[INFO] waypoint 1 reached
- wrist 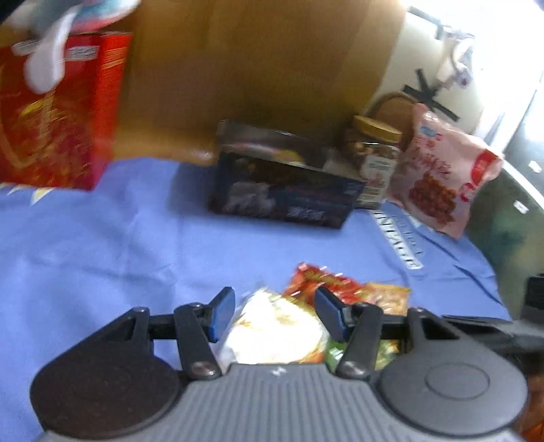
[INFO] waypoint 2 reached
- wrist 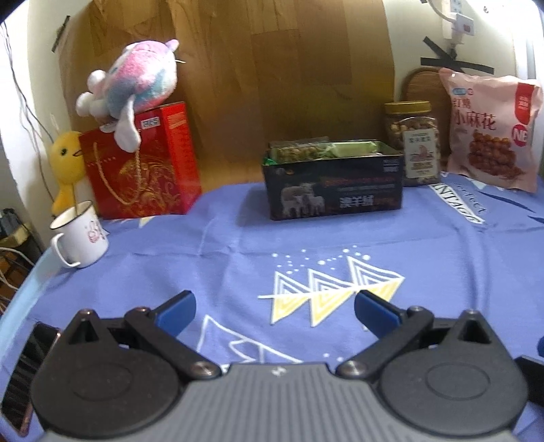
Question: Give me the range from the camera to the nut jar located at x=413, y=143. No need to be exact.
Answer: approx. 38 cm

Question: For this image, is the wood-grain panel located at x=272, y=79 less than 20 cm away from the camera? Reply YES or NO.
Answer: NO

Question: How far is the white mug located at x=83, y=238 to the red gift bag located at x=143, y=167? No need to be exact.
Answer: approx. 16 cm

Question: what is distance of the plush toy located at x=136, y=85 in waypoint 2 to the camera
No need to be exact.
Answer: approx. 29 cm

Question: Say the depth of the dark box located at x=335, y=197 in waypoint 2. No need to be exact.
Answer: approx. 35 cm

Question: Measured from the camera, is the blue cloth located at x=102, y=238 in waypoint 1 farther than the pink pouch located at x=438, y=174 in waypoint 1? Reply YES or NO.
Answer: NO

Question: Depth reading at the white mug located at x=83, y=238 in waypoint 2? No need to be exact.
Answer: approx. 31 cm

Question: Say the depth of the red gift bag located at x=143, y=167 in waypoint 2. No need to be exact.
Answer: approx. 39 cm

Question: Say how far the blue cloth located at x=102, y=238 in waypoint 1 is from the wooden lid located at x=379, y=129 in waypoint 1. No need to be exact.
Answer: approx. 42 cm

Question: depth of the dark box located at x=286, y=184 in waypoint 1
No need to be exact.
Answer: approx. 30 cm

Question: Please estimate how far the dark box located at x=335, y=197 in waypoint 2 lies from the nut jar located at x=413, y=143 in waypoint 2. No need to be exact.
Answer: approx. 19 cm

